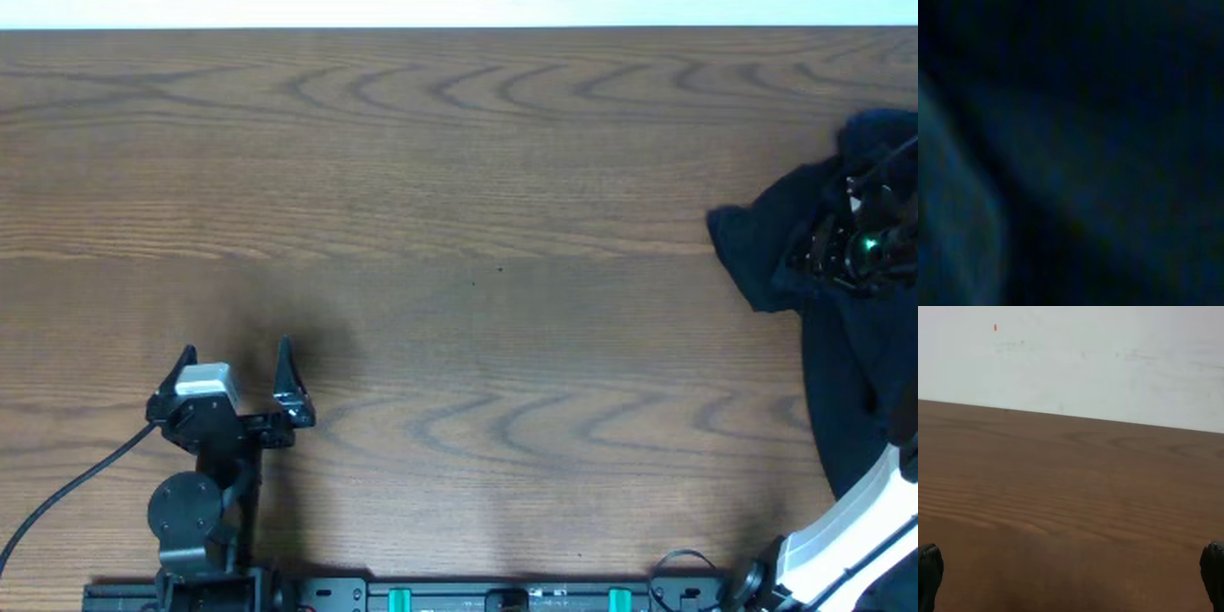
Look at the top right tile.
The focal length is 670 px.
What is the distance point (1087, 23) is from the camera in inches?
3.63

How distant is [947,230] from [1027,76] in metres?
0.023

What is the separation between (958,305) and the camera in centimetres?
8.8

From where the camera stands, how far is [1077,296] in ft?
0.305

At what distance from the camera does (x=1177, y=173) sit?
92 mm

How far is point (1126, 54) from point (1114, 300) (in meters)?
0.033

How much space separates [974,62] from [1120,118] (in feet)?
0.067

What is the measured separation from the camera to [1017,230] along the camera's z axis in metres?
0.089

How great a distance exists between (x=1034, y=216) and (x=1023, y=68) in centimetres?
2.0

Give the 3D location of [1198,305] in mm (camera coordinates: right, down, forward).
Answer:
(16, 20, 94)

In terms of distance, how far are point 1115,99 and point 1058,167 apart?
0.48 inches

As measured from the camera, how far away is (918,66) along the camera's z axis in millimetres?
87

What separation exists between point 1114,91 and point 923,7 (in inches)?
1.09

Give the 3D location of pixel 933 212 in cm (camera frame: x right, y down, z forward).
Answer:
(-1.8, 0.8, 8.9)

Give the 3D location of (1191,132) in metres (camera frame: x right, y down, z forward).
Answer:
(0.015, -0.003, 0.093)

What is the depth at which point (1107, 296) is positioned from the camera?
3.66 inches

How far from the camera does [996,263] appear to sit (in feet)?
0.286

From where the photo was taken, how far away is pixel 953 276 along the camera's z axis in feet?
0.289
